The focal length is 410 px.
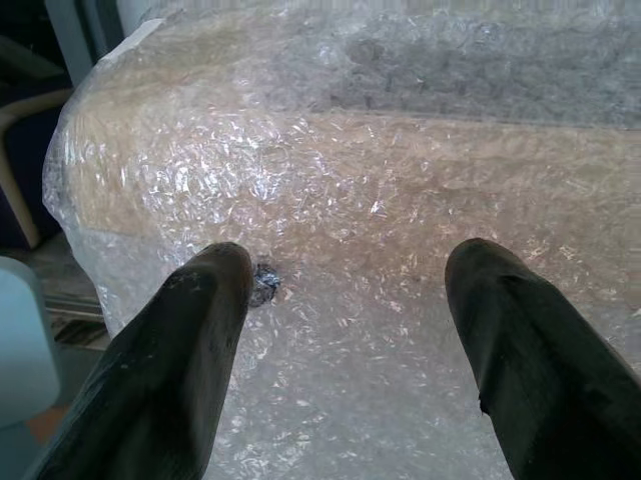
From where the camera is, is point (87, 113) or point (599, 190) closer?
point (599, 190)

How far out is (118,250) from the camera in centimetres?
17.3

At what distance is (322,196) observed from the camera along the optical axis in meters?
0.133

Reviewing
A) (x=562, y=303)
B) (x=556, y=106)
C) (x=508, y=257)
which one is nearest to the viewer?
(x=562, y=303)

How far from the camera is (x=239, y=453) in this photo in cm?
18.8

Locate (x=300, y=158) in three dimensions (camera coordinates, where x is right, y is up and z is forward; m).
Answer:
(-0.007, 0.027, 0.133)

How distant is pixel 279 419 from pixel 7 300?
0.374 m

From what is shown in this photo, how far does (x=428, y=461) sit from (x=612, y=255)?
0.107 metres

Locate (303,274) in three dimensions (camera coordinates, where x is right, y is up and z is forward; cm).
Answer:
(-0.7, -1.2, 14.3)

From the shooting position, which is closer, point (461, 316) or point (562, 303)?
point (562, 303)

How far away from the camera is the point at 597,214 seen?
0.368 feet

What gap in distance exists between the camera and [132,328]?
0.065 m

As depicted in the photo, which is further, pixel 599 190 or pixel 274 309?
pixel 274 309

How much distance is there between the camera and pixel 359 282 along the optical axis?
138mm

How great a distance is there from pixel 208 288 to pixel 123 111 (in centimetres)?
11.7

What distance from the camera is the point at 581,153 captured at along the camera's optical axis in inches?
4.39

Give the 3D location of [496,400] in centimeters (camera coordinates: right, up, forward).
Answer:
(3.2, -3.0, 7.6)

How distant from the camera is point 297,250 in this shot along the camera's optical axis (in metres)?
0.141

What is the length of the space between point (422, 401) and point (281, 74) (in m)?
0.130

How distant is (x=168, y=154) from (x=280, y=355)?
88 millimetres

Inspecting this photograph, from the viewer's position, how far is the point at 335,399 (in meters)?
0.163

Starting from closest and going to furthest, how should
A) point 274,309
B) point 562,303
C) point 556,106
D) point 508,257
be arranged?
point 562,303
point 508,257
point 556,106
point 274,309

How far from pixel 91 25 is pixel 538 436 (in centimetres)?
78.1
